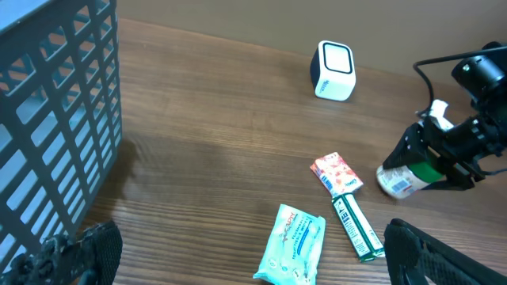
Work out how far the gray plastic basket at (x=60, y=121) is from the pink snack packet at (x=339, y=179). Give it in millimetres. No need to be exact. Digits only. 374
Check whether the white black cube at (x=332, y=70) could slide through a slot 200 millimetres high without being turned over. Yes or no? Yes.
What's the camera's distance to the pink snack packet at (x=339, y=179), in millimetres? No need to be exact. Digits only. 422
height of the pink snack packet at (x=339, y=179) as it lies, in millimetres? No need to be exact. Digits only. 29
